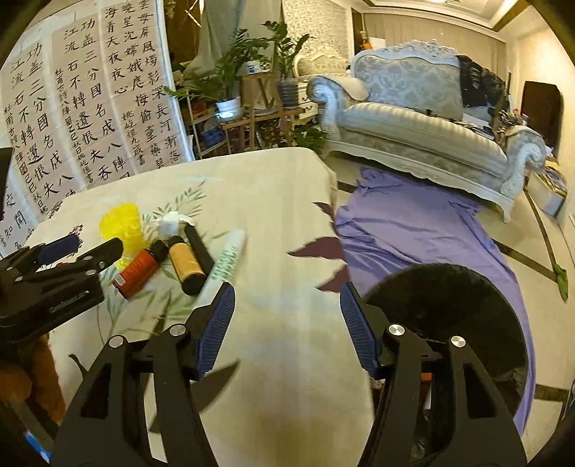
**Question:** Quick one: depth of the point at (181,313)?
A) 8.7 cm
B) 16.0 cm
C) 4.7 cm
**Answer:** B)

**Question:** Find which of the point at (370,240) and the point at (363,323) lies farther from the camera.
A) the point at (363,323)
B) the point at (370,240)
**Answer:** B)

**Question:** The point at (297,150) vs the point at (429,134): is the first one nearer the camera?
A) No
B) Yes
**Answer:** B)

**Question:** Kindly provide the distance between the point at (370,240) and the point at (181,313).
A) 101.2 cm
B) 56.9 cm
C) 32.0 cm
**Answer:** A)

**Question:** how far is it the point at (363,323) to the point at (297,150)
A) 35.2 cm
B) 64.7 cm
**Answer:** A)

